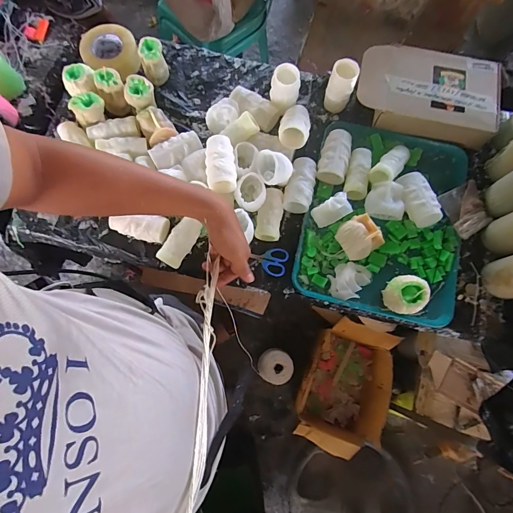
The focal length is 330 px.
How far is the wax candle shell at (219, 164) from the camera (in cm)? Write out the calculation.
Edges: (216, 134), (224, 194)
True size ~ 13.0 cm
Size in pixels = sqrt((224 - 216)**2 + (194 - 134)**2) = 61 px
Depth = focal length * true size / size in pixels = 330 * 13.0 / 61 = 70.3 cm
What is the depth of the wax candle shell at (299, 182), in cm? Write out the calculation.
Edges: (305, 157), (294, 213)
True size ~ 13.1 cm
Size in pixels = sqrt((305 - 294)**2 + (213 - 157)**2) = 57 px
Depth = focal length * true size / size in pixels = 330 * 13.1 / 57 = 75.8 cm
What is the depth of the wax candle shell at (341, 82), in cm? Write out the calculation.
Edges: (350, 58), (332, 113)
True size ~ 13.4 cm
Size in pixels = sqrt((350 - 332)**2 + (113 - 58)**2) = 58 px
Depth = focal length * true size / size in pixels = 330 * 13.4 / 58 = 76.2 cm
